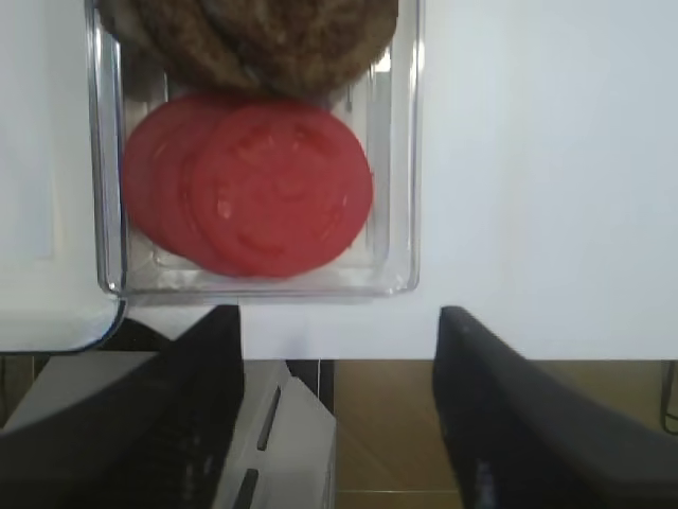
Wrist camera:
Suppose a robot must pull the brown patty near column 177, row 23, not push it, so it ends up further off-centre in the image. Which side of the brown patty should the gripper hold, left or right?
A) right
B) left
B

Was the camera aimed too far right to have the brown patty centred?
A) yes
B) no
A

